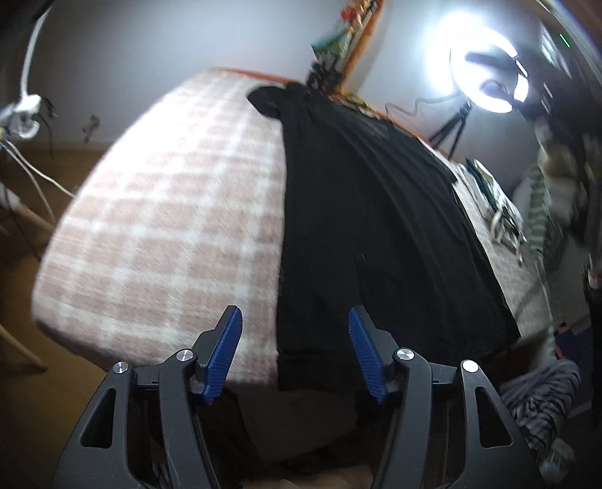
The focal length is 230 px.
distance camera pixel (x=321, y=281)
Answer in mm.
184 millimetres.
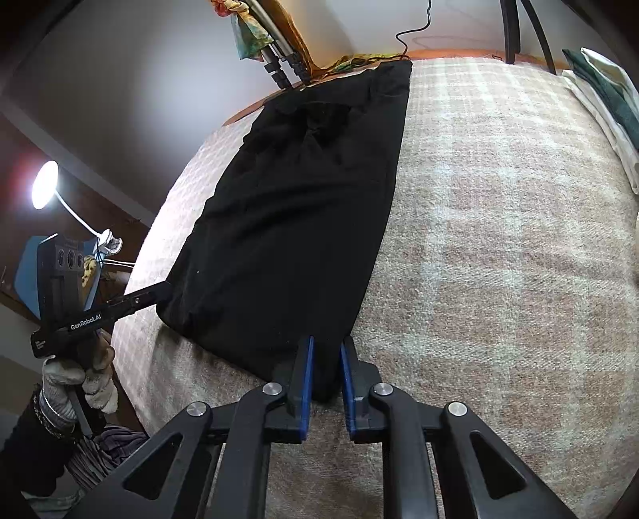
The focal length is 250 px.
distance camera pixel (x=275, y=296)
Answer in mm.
154 millimetres.
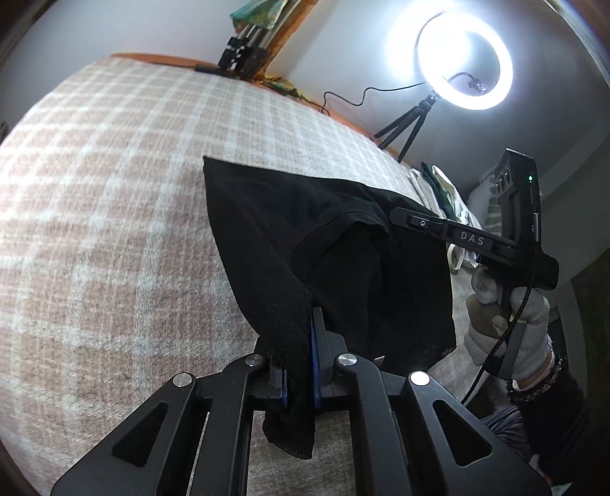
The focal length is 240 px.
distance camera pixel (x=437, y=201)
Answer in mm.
432 millimetres.
